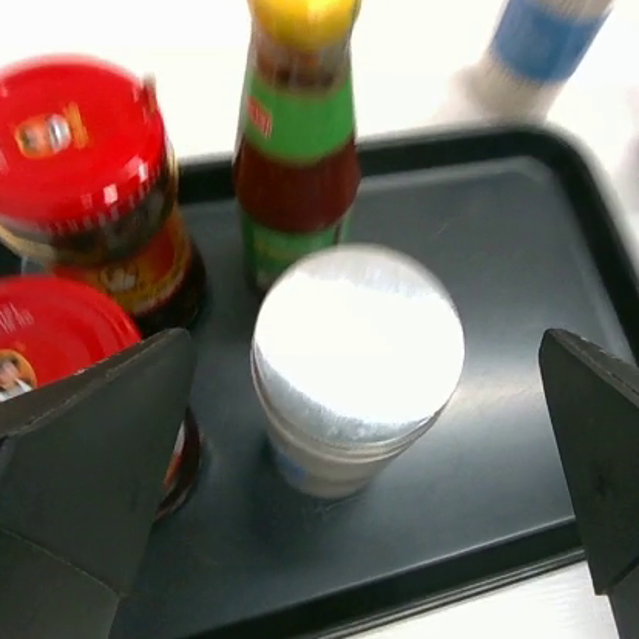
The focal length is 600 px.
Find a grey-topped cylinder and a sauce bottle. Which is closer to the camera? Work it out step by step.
Grey-topped cylinder: pixel (358, 334), depth ≈ 16.2 cm
Sauce bottle: pixel (297, 172), depth ≈ 21.7 cm
Comparison: 16.2 < 21.7
Closer: grey-topped cylinder
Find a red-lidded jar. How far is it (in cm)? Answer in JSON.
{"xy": [57, 145], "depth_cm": 19.2}
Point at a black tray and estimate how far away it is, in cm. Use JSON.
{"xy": [499, 210], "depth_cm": 37.0}
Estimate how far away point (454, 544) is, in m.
0.286
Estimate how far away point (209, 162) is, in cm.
32.7
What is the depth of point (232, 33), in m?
0.398
